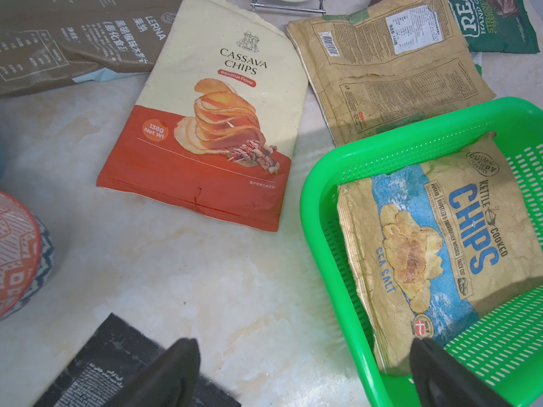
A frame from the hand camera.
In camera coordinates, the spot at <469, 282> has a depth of 25 cm.
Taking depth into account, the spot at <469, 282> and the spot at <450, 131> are 17 cm apart.
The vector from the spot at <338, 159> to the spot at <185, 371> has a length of 19 cm.
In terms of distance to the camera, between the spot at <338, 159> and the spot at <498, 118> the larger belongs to the spot at <498, 118>.
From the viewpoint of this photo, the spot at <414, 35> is 36 cm away.
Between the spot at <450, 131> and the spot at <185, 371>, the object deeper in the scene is the spot at <450, 131>.
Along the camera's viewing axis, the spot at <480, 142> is 29 cm out.
